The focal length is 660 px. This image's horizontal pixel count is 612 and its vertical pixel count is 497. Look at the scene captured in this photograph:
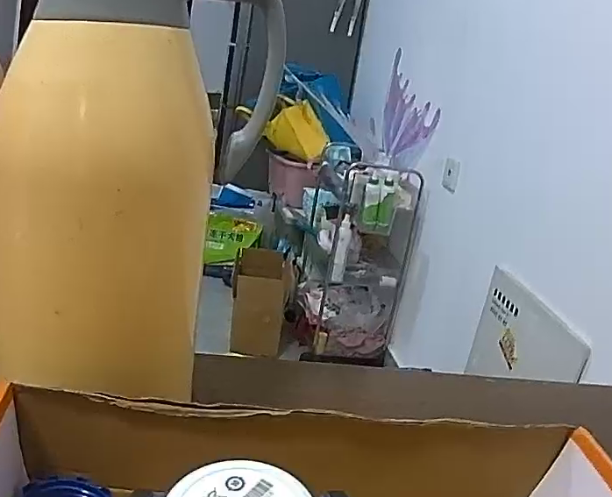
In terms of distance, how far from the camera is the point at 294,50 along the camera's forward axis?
9.368 ft

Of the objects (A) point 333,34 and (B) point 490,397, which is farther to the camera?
(A) point 333,34

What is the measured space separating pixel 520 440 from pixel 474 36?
5.335ft

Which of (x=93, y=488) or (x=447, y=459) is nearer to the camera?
(x=93, y=488)

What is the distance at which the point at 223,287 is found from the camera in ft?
8.637

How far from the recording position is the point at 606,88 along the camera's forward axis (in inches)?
46.57

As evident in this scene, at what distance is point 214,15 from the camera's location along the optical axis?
4053mm

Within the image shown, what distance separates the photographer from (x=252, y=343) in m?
2.113

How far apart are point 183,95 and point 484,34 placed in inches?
61.55

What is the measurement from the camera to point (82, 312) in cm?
35.1

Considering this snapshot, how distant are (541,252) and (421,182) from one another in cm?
68.8

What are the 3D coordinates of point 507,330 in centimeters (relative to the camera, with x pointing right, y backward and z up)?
(45.4, -142.0, -17.4)

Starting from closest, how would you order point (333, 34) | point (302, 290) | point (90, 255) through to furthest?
point (90, 255)
point (302, 290)
point (333, 34)

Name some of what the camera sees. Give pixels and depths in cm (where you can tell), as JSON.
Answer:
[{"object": "open cardboard box", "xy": [289, 454]}, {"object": "tall yellow jug", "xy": [96, 182], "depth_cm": 33.3}]

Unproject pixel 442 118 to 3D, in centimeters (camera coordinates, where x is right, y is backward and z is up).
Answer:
(41.7, -195.6, 40.2)

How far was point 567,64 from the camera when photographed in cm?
131.6

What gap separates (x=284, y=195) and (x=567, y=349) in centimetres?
167.4

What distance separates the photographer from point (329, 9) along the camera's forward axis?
2826mm
